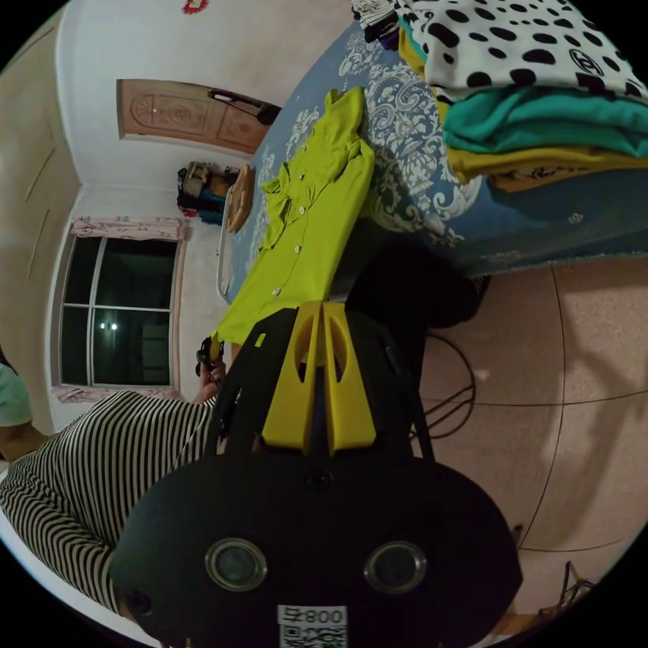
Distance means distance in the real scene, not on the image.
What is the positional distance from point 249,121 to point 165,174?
1.989 m

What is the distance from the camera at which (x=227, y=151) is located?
9.820 ft

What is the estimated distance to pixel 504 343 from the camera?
0.954 metres

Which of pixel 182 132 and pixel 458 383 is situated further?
pixel 182 132

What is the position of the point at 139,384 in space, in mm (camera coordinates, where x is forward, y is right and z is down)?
(3427, -3680, 1280)

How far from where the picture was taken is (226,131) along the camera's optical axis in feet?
8.509

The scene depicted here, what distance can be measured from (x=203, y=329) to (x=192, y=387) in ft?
3.849

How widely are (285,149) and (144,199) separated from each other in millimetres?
4373

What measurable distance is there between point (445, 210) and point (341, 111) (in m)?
0.502

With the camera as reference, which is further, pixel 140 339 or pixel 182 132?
pixel 140 339

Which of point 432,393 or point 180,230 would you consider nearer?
point 432,393

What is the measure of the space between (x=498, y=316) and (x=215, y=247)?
472.9cm

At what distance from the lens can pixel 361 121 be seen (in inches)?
19.03

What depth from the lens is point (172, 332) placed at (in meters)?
3.709

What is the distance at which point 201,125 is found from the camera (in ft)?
7.705

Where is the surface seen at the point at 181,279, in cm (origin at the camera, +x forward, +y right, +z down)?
(375.6, -279.0, -84.9)

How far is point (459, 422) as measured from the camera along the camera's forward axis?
3.732ft

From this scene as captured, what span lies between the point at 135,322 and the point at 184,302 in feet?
3.833

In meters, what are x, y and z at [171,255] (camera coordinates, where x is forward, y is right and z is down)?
(3.796, -3.159, -1.379)

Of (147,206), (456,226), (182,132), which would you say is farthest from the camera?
(147,206)

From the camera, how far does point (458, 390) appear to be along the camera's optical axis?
1.173m

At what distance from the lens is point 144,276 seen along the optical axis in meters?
3.544

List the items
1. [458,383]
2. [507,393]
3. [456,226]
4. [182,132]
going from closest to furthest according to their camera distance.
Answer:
[456,226] → [507,393] → [458,383] → [182,132]
